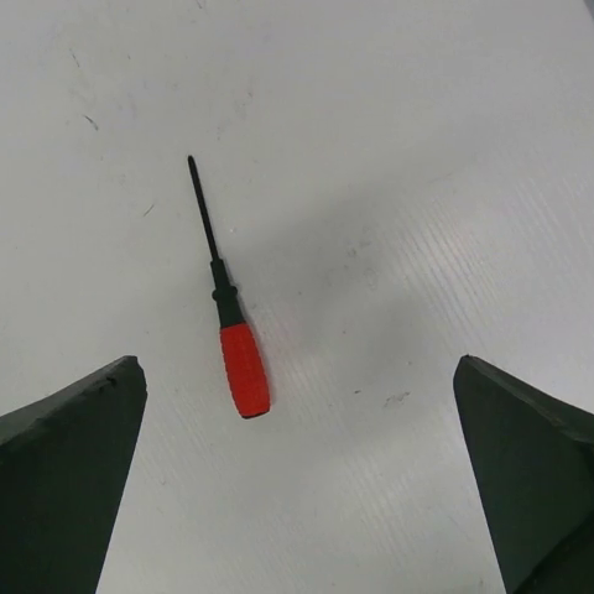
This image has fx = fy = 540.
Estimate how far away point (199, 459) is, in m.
0.347
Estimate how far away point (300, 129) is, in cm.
32.8
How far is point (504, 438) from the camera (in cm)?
11.4
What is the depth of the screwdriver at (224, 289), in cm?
33.5
